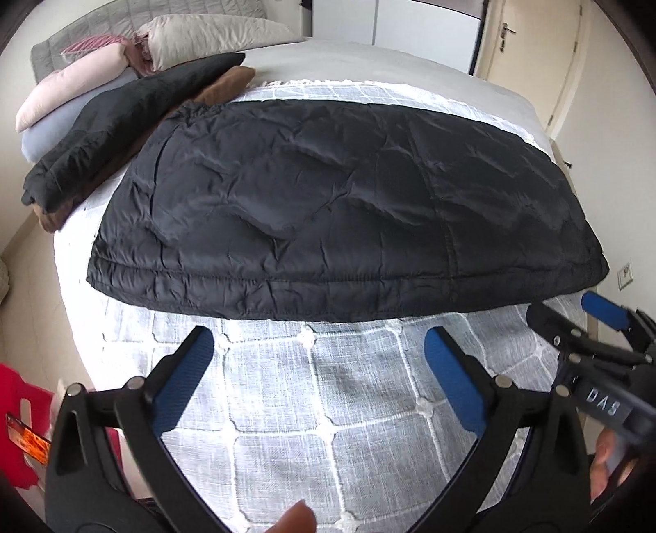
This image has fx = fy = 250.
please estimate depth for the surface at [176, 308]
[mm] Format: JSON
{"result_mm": 178}

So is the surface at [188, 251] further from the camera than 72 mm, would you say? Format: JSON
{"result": true}

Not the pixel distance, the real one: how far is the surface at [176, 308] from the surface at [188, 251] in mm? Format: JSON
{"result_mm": 49}

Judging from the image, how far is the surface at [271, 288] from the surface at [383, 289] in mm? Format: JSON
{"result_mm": 79}

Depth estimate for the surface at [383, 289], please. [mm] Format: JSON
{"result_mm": 175}

